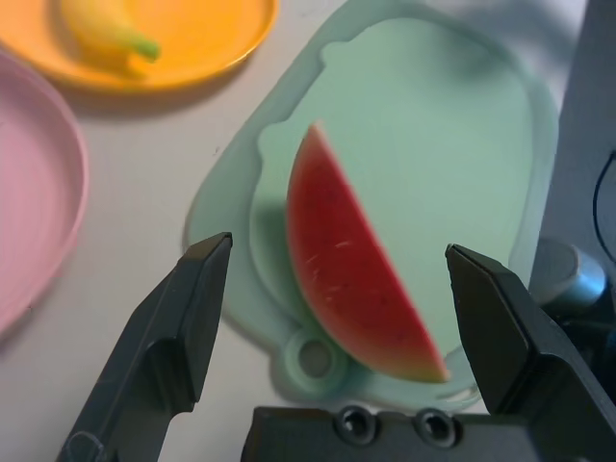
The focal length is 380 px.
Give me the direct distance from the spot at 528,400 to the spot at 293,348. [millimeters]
They're about 133 mm apart.

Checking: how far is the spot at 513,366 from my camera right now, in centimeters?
8.5 cm from the camera.

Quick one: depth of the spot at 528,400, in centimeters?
About 8.5 cm from the camera.

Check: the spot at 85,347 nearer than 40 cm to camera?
yes

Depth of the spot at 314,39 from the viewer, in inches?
Approximately 11.3 in.

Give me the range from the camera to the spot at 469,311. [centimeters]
It's about 10.9 cm away.

